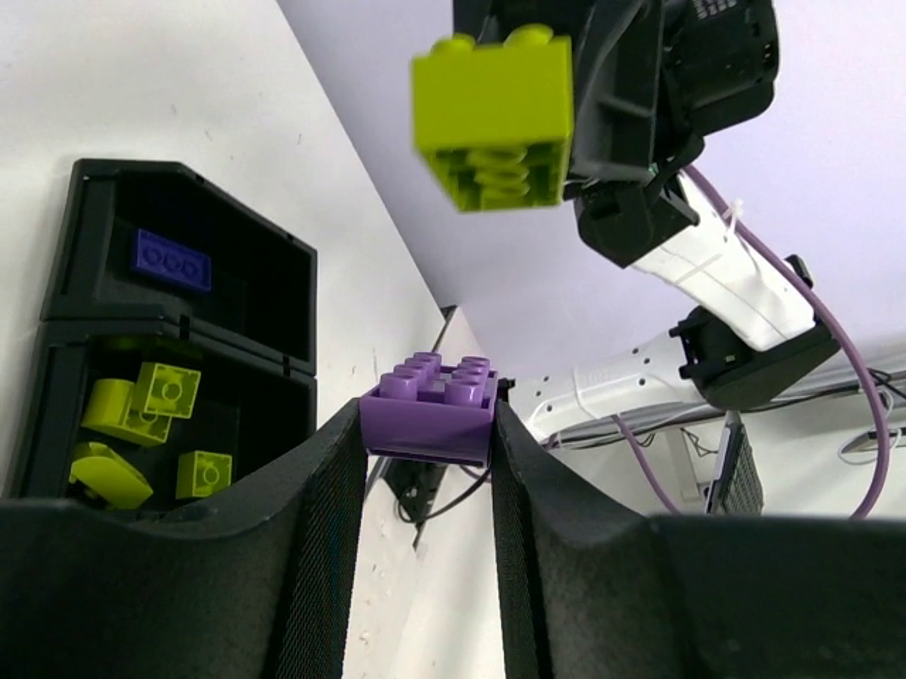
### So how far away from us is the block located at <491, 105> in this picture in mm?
106 millimeters.

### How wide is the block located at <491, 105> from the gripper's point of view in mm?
31 millimeters.

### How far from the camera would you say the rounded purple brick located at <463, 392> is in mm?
141 millimeters.

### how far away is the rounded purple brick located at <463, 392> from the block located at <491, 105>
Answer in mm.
68 millimeters.

